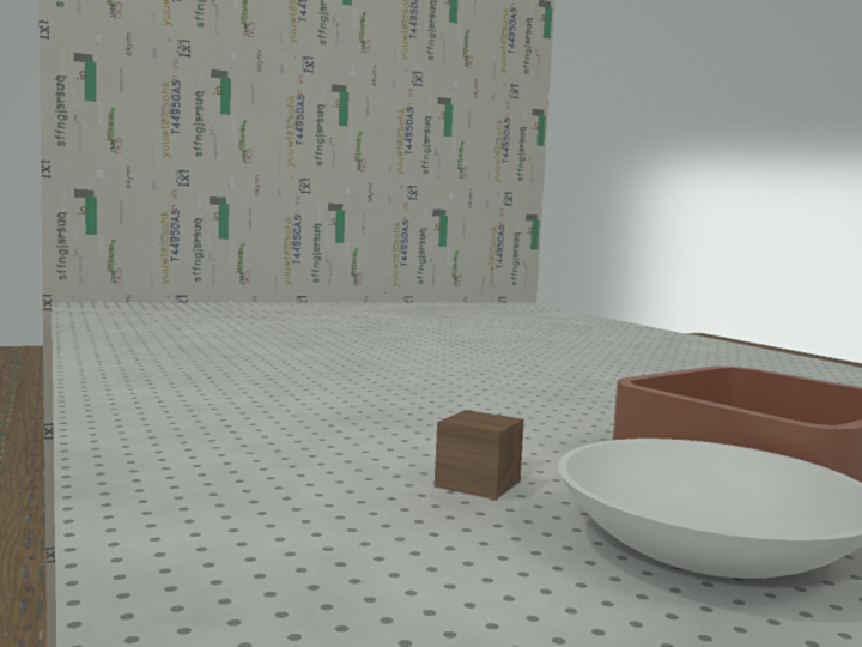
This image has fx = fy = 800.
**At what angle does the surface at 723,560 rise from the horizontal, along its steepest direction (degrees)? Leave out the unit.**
46

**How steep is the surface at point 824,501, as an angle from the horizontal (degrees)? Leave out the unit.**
50

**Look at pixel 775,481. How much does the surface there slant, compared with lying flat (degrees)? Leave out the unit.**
51

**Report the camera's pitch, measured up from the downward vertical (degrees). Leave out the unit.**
83

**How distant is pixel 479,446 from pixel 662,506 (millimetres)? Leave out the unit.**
77

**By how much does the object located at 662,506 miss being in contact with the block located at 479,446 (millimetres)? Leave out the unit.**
29

